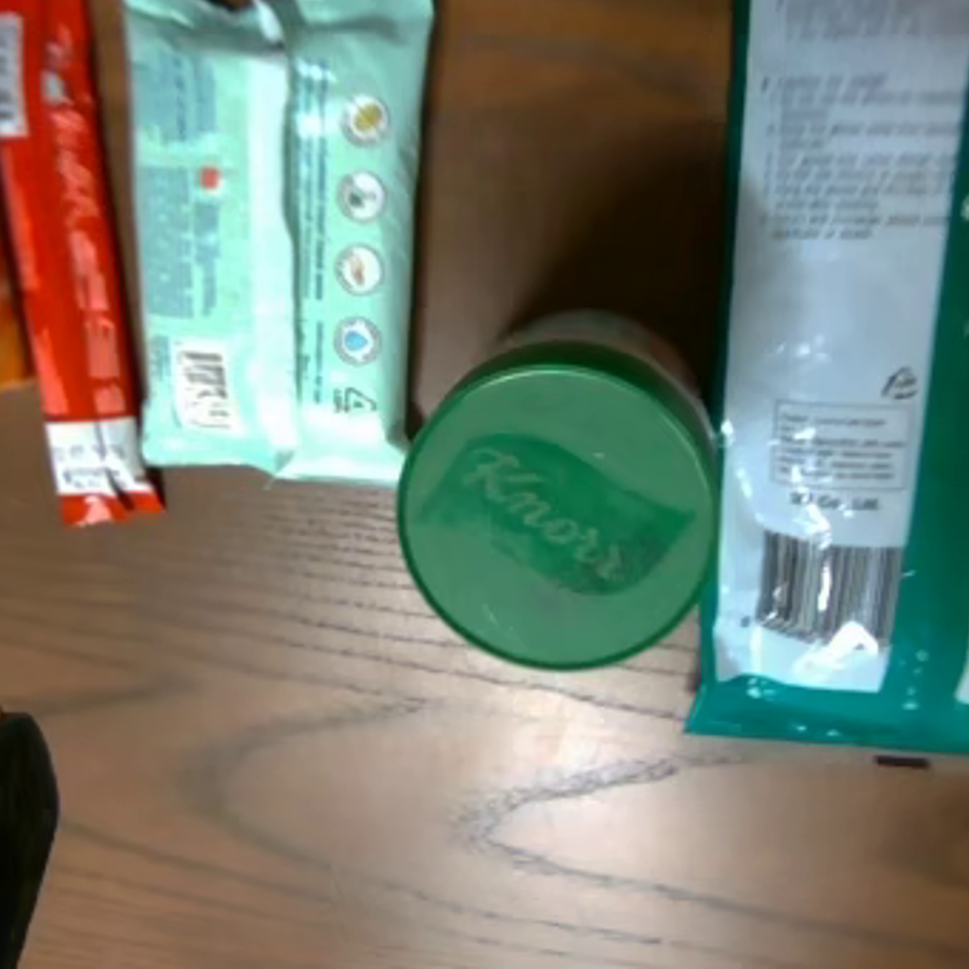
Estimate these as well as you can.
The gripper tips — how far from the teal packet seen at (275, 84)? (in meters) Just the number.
0.194

